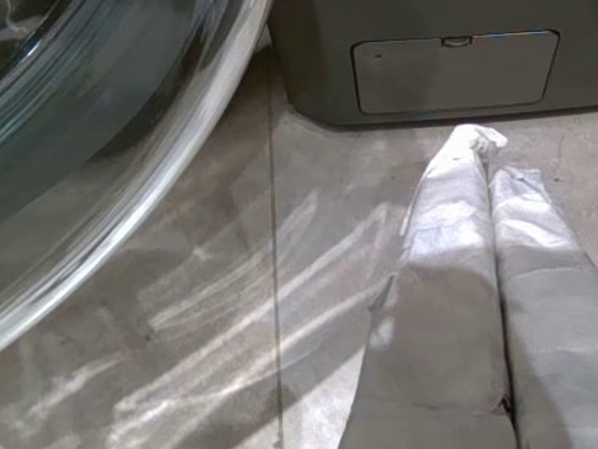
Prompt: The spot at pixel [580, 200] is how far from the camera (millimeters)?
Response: approximately 676 millimeters

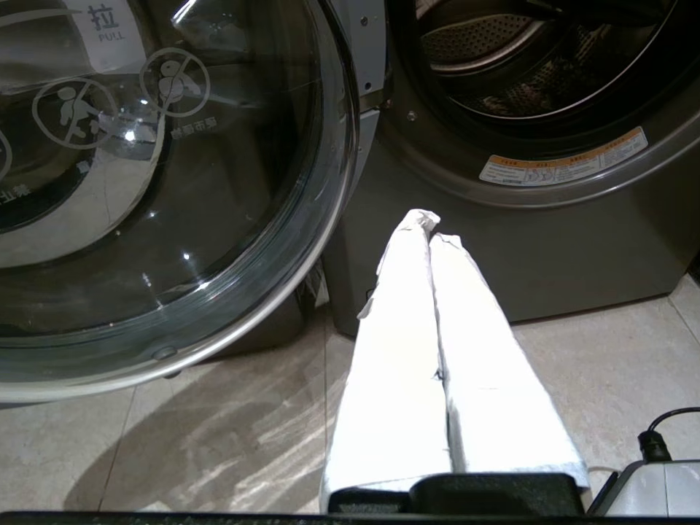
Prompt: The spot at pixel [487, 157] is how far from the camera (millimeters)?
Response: approximately 621 millimeters

